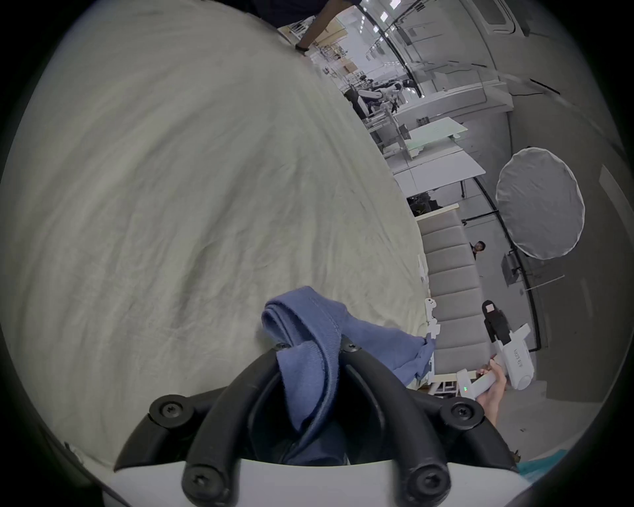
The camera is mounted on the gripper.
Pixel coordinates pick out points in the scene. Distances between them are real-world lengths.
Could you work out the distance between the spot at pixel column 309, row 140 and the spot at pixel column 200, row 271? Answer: 28.7 centimetres
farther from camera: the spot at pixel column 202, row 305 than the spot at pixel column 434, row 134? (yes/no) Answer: no
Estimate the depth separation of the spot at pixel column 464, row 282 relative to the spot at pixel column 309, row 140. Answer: 62.8 centimetres
